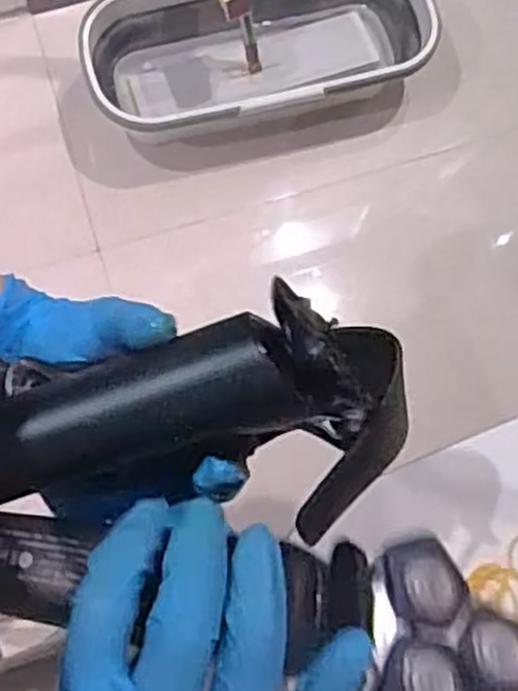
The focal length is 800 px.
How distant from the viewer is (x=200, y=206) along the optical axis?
136.7 centimetres

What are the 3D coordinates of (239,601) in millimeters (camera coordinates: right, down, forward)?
(-7, 79, 269)

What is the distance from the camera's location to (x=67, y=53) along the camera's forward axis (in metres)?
1.39

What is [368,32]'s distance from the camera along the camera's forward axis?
1414 mm

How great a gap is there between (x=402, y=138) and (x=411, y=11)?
25.3cm

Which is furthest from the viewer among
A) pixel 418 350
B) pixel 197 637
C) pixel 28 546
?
pixel 418 350

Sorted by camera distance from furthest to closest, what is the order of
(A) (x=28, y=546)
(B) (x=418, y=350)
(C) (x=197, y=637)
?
(B) (x=418, y=350)
(A) (x=28, y=546)
(C) (x=197, y=637)

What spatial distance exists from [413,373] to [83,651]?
1.16 metres

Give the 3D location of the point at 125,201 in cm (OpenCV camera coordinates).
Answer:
(-23.3, -25.1, 136.5)

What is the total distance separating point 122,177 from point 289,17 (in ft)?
1.38

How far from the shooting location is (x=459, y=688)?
277 mm

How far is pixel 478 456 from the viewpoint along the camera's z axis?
1.683ft

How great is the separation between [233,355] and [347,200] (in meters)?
1.10

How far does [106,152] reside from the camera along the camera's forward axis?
1.34 metres

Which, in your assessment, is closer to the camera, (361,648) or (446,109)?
(361,648)

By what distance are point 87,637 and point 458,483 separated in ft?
1.00

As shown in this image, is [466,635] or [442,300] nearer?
[466,635]

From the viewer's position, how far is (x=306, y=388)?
30.6 centimetres

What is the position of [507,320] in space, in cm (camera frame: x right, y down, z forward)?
(39.5, -4.7, 134.8)

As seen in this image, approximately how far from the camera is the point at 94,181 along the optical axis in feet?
4.42

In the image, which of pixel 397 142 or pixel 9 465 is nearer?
pixel 9 465

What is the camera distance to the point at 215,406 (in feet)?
1.01

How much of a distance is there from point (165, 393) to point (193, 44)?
116.8 cm
